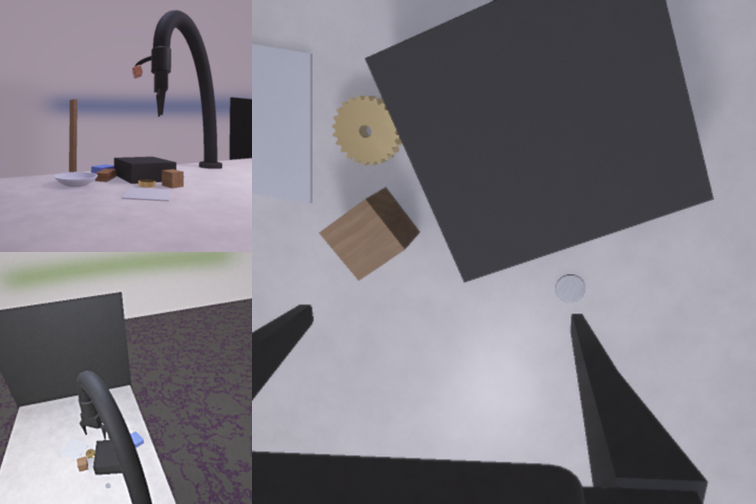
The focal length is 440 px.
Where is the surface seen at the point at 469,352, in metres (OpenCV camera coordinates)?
(-0.029, 0.083, 0.365)

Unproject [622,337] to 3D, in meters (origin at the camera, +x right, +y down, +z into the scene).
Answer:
(0.095, 0.068, 0.351)

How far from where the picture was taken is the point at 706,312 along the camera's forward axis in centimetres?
33.9

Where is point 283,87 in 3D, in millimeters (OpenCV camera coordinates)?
(-150, -112, 303)

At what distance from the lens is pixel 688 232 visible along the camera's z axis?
319 millimetres

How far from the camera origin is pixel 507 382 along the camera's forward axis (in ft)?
1.222

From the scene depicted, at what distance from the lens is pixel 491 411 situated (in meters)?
0.383

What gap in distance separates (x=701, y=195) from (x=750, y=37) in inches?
4.38

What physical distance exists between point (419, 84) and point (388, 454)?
0.327 metres

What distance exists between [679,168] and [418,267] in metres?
0.199

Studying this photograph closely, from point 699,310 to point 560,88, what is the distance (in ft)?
0.670

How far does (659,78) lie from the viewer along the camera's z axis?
0.235 metres

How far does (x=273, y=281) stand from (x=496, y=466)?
1.144ft

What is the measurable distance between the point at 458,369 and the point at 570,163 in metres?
0.205

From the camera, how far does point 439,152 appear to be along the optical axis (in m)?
0.257

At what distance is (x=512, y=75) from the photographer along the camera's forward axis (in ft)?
0.788

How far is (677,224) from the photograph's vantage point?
31.8 centimetres

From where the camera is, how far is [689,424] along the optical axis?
0.373 metres
